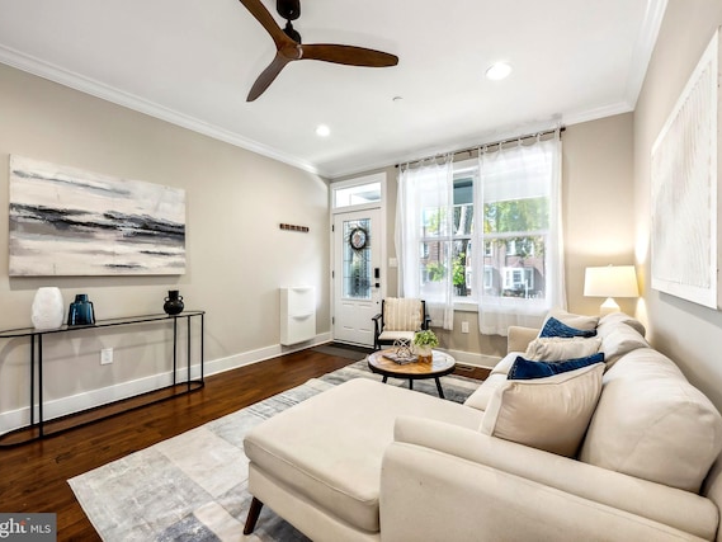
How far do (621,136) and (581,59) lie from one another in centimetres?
104

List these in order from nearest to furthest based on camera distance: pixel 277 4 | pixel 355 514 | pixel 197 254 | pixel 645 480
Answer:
1. pixel 645 480
2. pixel 355 514
3. pixel 277 4
4. pixel 197 254

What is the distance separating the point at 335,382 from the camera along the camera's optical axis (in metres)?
3.27

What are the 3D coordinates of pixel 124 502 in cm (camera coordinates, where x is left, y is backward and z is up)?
(118, -167, -116)

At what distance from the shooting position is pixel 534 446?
967 mm

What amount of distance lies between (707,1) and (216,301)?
406cm

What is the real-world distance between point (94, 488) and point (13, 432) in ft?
4.00

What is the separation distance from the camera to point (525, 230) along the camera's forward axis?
3344 mm

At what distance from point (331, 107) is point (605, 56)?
2205 mm

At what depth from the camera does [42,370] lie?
254cm

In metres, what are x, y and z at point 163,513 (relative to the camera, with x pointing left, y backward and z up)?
(0.94, -1.59, -1.16)

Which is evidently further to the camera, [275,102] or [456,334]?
[456,334]

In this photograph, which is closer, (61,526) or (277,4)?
(61,526)

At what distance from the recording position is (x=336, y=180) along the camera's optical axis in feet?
16.6

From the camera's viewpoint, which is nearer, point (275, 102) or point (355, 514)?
point (355, 514)

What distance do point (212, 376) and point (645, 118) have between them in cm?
452

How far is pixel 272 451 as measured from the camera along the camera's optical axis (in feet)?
4.33

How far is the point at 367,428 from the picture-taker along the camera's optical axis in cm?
145

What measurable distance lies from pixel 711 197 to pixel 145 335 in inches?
154

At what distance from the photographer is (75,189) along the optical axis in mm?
2687

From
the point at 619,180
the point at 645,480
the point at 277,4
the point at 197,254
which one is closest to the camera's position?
the point at 645,480

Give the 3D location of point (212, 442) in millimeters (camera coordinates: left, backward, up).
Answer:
(987, -2212, -1148)

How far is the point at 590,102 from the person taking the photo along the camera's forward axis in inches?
113
